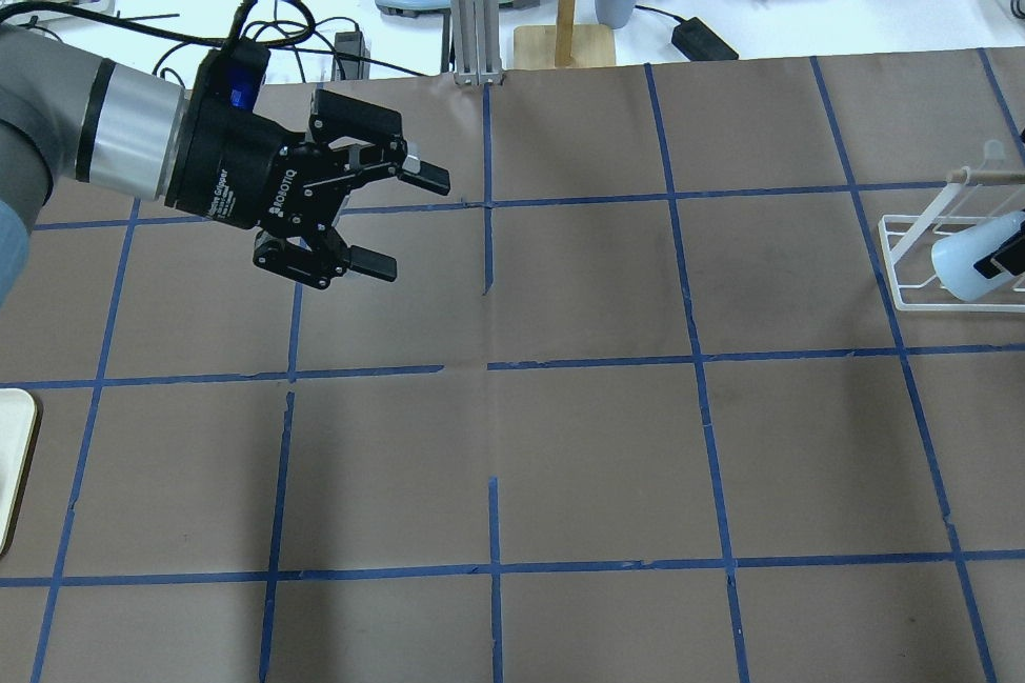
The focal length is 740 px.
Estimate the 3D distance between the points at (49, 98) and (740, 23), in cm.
112.1
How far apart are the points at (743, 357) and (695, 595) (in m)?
0.285
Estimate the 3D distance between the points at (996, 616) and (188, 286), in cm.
98.8
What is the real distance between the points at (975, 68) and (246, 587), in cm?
118.1
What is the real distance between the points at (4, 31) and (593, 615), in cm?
68.1
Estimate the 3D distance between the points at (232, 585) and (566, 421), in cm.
41.2
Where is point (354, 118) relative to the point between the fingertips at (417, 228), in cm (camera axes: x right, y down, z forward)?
-3.3, -5.2, -8.5
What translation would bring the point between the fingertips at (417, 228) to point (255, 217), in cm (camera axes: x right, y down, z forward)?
-10.0, 0.6, -6.7
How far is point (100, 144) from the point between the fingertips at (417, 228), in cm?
21.2
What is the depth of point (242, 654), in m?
0.762
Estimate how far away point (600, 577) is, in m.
0.776
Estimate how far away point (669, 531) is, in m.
0.794
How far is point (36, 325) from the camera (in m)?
0.946
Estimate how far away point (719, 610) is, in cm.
75.6
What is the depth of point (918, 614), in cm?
74.5
